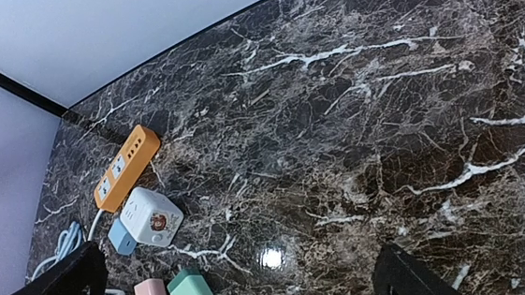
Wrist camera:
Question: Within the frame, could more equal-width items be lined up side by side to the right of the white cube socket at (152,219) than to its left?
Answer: Yes

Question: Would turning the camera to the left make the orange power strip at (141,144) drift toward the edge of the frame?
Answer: No

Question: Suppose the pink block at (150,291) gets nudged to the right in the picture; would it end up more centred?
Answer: Yes

